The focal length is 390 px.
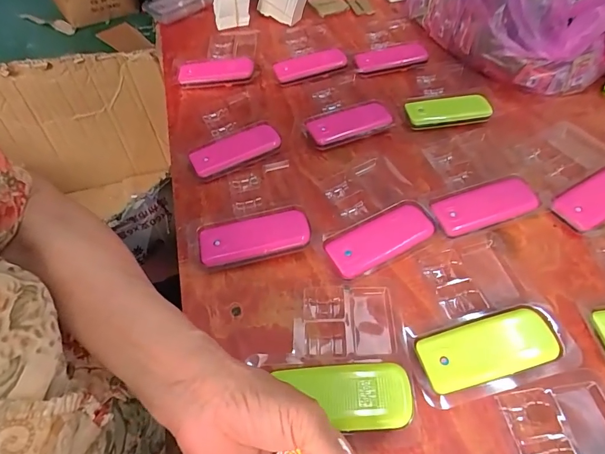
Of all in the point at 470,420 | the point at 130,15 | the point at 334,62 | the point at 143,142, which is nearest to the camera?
the point at 470,420

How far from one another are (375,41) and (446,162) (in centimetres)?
28.1

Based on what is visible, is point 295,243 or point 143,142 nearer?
point 295,243

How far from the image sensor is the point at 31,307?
0.223 metres

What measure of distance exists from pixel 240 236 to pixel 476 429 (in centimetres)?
24.9

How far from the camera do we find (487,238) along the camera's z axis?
37.5 cm

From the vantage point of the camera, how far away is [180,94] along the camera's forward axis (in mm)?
531

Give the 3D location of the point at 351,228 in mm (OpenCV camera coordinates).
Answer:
(48, 1, 380)

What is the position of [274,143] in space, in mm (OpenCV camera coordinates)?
(-32, -96, 448)

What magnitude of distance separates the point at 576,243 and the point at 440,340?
0.619 feet

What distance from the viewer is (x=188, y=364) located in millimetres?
219

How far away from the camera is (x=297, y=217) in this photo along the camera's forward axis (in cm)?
38.4

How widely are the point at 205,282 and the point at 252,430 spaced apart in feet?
0.582

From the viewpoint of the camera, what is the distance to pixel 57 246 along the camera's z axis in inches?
10.00

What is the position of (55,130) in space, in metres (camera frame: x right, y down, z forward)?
(-0.516, -0.203, 0.816)

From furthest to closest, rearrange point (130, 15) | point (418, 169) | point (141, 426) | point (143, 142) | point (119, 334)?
point (130, 15)
point (143, 142)
point (418, 169)
point (141, 426)
point (119, 334)

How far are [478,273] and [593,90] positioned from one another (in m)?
0.370

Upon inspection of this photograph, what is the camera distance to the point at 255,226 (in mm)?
379

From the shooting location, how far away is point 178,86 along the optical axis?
1.761 ft

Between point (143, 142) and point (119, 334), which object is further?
point (143, 142)

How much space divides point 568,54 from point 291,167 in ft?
1.197

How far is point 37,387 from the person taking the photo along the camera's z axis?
209 mm

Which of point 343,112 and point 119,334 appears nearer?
point 119,334
